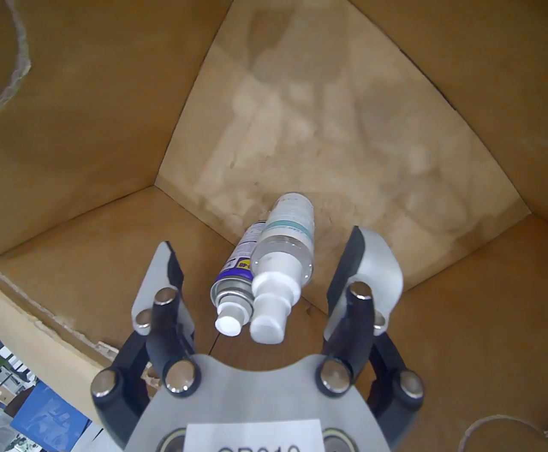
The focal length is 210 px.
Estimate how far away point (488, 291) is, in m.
0.157
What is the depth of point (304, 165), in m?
0.189
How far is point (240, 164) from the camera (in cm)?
20.2
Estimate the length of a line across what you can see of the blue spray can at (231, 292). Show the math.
Physical span ≈ 7.8 cm
Opposite edges: (226, 335), (239, 241)
Apparent span = √((239 − 226)² + (335 − 241)²) = 95 px
